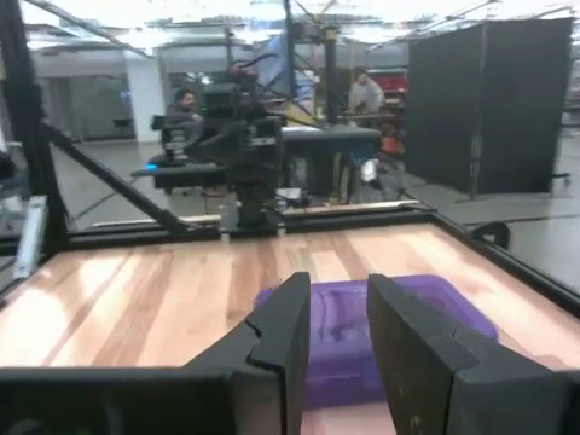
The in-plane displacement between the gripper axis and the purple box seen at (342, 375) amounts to 0.021 metres right and 0.183 metres down.
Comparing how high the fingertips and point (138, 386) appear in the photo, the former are higher.
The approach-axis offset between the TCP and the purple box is 0.168 metres.
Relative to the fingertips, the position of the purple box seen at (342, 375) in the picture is lower.
